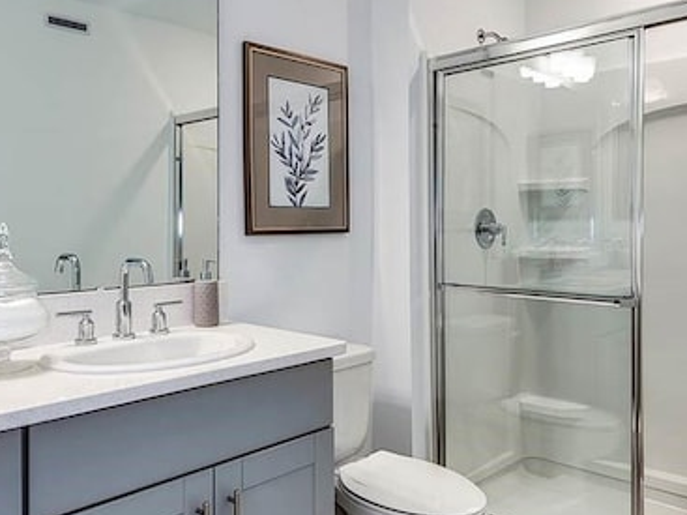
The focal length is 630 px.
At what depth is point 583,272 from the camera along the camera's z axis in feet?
7.42

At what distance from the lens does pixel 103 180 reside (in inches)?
69.4

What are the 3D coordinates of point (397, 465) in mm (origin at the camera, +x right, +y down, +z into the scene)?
(174, 665, 2045)

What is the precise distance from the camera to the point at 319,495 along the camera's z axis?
159 cm

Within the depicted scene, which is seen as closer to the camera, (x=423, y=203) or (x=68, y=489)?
(x=68, y=489)

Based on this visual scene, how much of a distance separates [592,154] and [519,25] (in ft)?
3.38

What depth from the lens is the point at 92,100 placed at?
5.69ft

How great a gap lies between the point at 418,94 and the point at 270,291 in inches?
38.3

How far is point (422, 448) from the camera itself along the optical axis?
2.52 meters

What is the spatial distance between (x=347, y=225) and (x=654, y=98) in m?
1.43

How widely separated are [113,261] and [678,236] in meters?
2.25

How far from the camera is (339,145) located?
2424 mm

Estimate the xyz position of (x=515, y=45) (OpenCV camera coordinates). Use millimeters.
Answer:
(617, -759, 2260)

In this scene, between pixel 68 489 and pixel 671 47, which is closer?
pixel 68 489

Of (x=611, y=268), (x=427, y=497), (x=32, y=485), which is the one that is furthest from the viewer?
(x=611, y=268)

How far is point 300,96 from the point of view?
7.41 feet

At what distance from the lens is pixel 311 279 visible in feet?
7.69

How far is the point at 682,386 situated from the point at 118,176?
237 centimetres

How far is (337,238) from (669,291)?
1448 mm

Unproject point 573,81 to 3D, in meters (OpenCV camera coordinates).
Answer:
(0.83, -0.64, 2.29)

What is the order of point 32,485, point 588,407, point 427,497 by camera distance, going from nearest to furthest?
point 32,485, point 427,497, point 588,407

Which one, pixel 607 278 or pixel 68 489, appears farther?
pixel 607 278

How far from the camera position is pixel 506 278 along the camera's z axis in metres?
2.48
